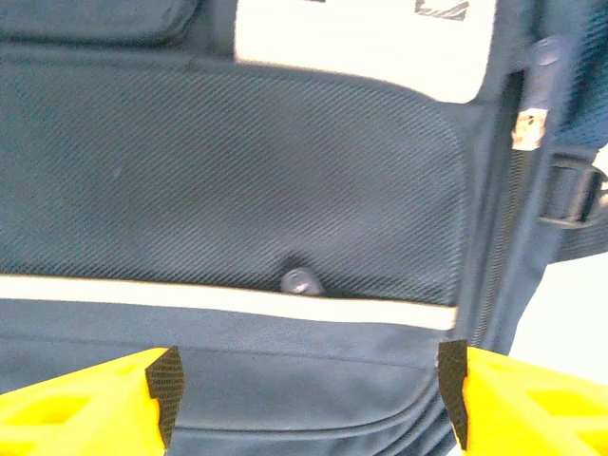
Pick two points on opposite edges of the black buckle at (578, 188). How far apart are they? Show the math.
Real span ≈ 3.4 cm
Opposite edges: (570, 228), (585, 161)
Span in the image = √((585 − 570)² + (228 − 161)²) = 69 px
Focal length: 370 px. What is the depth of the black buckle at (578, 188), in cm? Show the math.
Depth = focal length × real span / span in the image = 370 × 3.4 / 69 = 18.2 cm
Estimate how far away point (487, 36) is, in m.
0.156
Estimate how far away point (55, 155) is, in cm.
15.6
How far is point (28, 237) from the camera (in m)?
0.161
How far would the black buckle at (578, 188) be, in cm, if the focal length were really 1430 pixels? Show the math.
Depth = focal length × real span / span in the image = 1430 × 3.4 / 69 = 70.5 cm
